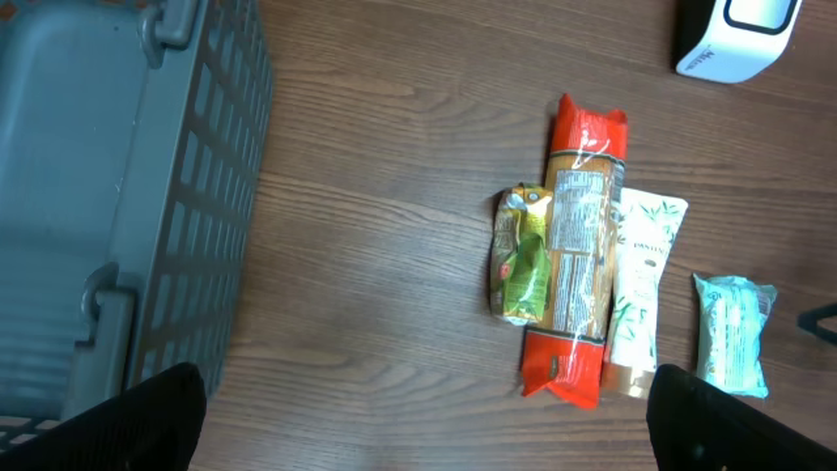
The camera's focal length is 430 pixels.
Input: how far the packet located at x=521, y=266 from gripper fingers
[m] Round it.
Output: About 0.31m from the packet located at x=521, y=266.
